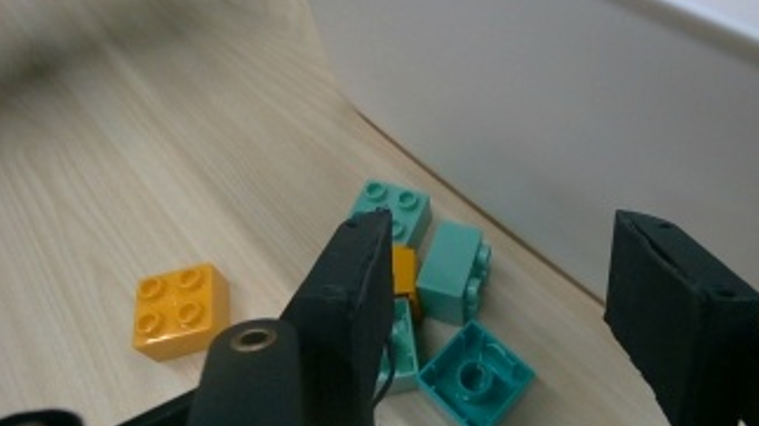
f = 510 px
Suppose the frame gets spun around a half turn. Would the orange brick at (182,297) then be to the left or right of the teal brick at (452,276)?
right
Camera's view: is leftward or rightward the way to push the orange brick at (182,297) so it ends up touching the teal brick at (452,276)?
rightward
